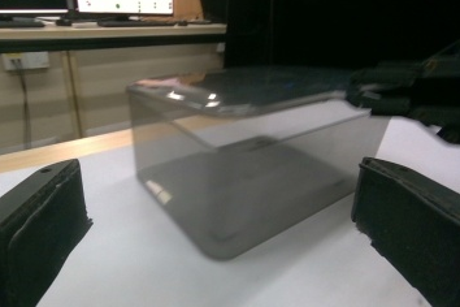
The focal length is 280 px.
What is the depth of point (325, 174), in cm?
24.8
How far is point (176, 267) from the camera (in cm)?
21.5
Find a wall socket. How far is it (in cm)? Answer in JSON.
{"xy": [34, 60], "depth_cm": 119.3}
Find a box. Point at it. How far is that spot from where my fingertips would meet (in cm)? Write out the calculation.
Where the fingertips would meet: pixel (214, 169), depth ≈ 11.4 cm
Box: pixel (254, 139), depth ≈ 18.4 cm
Ahead = object depth - fingertip depth = 18.4 - 11.4 = 7.0 cm
Right of the fingertips ≈ 3.2 cm
Down from the fingertips ≈ -1.5 cm
Distance = sqrt(ahead^2 + right^2 + down^2) = sqrt(7.0^2 + 3.2^2 + (-1.5)^2) = 7.8 cm
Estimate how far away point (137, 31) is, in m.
1.398
